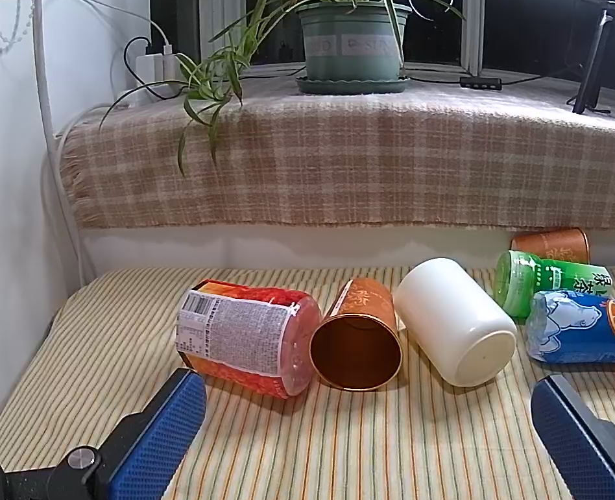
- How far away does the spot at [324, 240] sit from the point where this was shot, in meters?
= 0.458
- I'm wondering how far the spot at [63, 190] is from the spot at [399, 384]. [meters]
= 0.464
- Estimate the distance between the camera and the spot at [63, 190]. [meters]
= 0.453
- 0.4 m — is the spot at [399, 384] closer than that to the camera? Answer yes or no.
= Yes
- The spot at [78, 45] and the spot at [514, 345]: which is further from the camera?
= spot at [78, 45]
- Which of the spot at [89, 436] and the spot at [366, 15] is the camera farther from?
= spot at [366, 15]
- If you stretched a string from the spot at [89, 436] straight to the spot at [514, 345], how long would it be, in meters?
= 0.355
